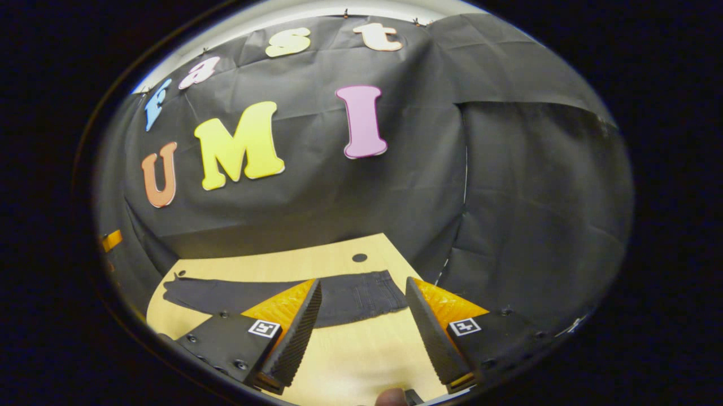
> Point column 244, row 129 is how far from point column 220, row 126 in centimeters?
Somewhere around 11.9 centimetres.
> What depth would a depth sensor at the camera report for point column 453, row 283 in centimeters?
83.1 centimetres.
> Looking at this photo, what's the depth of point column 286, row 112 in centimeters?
48.5 centimetres or so.
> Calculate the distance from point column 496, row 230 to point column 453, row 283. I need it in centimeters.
Close to 44.2 centimetres.
